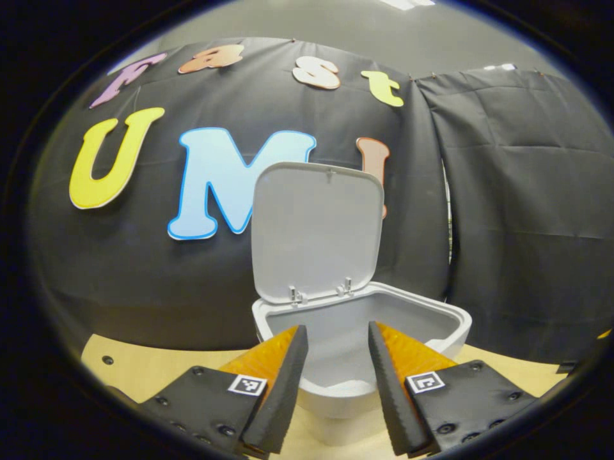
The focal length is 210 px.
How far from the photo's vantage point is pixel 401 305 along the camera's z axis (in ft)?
0.795

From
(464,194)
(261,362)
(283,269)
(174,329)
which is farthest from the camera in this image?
(464,194)

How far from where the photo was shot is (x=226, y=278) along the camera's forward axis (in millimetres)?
493

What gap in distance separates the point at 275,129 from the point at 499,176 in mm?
901

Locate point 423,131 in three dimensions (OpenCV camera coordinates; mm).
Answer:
(575, -584, 810)

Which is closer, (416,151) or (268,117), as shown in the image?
(268,117)

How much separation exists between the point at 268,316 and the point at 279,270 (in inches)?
2.83

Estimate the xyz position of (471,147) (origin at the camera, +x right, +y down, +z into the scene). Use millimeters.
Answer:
(762, -469, 666)

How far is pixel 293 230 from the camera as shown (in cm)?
27.2

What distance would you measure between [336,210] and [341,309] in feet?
0.561

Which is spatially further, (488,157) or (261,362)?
(488,157)

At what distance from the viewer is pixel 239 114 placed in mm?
485

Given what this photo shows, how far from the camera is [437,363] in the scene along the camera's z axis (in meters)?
0.062

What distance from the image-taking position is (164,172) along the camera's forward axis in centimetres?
41.6

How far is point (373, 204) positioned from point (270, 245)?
0.181m

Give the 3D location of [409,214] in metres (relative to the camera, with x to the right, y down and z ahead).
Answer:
(0.425, -0.075, 0.779)

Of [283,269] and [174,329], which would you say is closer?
[283,269]

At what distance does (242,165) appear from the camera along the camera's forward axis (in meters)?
0.494

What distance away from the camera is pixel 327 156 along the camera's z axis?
0.609 metres

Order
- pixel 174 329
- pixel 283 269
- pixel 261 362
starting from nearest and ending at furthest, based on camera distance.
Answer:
pixel 261 362 → pixel 283 269 → pixel 174 329

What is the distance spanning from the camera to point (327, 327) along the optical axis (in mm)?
281

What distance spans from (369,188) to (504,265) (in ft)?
2.375

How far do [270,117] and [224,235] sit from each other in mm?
411
